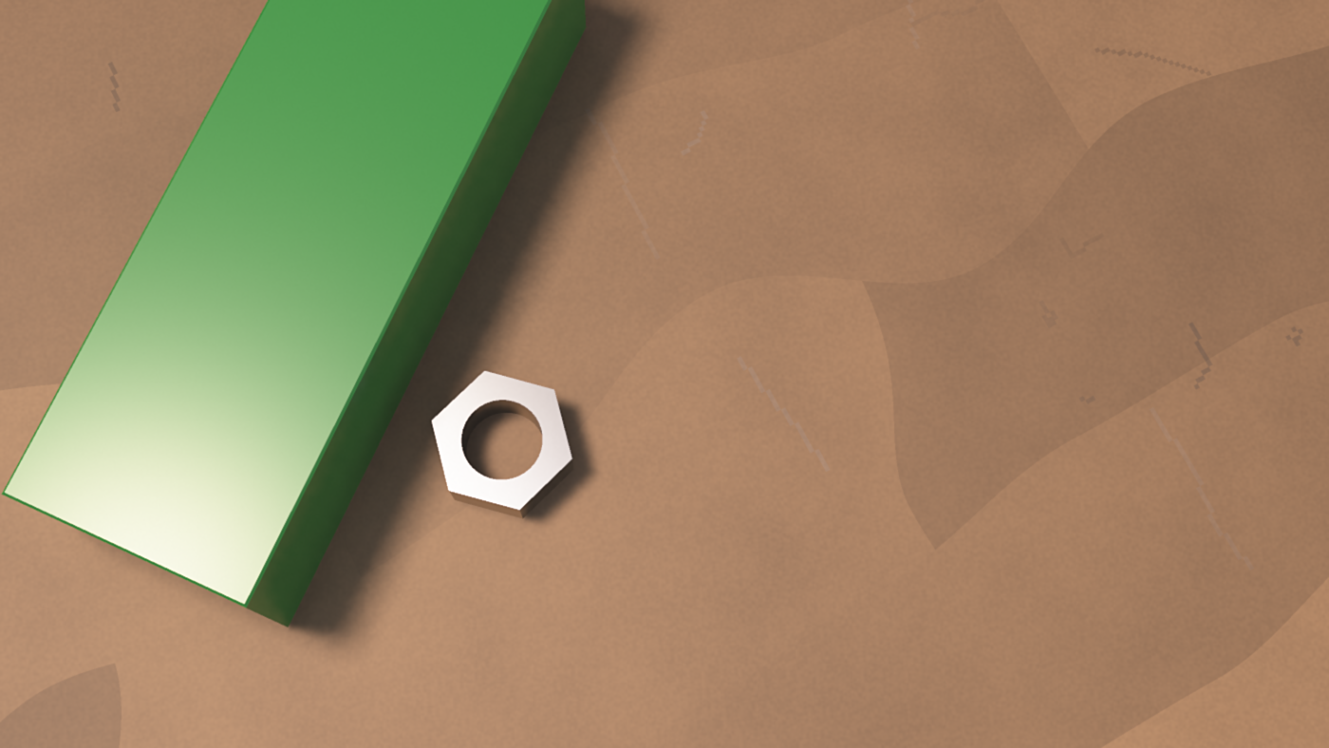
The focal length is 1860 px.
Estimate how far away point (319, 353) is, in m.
0.262
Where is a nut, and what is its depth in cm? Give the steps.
Location: (488, 403)
Endpoints: (484, 371), (521, 518)
Span in the image = sqrt((521 - 484)^2 + (518 - 371)^2) = 152 px
True span: about 2.3 cm
Depth = focal length * true span / span in the image = 1860 * 2.3 / 152 = 28.1 cm
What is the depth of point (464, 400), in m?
0.285
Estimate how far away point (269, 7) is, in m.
0.273
